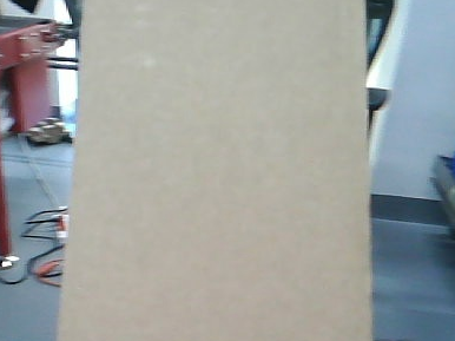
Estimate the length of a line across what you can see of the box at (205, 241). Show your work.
True size ~ 4.3 cm
Opposite edges: (70, 241), (370, 241)
Apparent size = 370 - 70 = 300 px
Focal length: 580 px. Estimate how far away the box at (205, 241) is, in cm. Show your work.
Distance = focal length * true size / apparent size = 580 * 4.3 / 300 = 8.3 cm
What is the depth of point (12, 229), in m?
2.268
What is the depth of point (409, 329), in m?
1.793
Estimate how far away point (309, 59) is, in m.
0.089
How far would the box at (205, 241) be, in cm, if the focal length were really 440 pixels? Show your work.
Distance = focal length * true size / apparent size = 440 * 4.3 / 300 = 6.3 cm
